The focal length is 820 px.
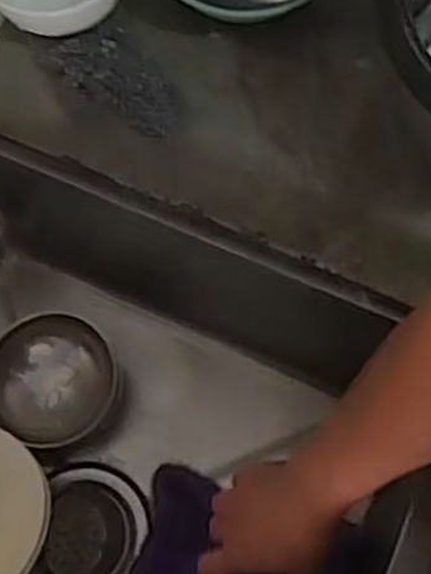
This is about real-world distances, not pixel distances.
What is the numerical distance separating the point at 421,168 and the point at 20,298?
0.40m

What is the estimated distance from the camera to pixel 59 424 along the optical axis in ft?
2.25

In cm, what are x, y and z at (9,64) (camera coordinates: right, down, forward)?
(-16.0, -17.2, 61.5)

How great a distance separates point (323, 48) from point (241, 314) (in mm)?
224

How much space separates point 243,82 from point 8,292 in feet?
1.06

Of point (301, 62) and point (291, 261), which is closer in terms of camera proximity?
point (291, 261)

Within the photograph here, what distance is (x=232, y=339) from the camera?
729 mm

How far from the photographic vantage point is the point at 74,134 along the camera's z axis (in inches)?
23.18

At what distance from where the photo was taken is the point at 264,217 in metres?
0.56

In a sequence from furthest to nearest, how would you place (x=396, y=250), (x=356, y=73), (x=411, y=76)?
(x=356, y=73) > (x=396, y=250) > (x=411, y=76)

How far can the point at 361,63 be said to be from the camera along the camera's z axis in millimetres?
621

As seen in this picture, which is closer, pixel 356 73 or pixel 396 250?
pixel 396 250

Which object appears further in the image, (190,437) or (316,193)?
(190,437)

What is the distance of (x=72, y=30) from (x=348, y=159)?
23.1 centimetres

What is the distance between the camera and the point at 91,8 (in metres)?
0.59

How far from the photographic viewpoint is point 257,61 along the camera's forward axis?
2.041ft

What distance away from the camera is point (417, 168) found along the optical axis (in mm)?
583

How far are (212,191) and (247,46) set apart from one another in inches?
5.22

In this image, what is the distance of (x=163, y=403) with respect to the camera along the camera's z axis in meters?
0.73

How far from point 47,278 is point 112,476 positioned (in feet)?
0.65

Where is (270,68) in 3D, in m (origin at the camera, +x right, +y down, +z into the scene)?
(0.043, -0.168, 0.622)

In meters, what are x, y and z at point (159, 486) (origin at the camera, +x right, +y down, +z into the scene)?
(-0.048, 0.167, 0.710)

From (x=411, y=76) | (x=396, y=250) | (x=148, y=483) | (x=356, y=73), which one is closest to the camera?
(x=411, y=76)
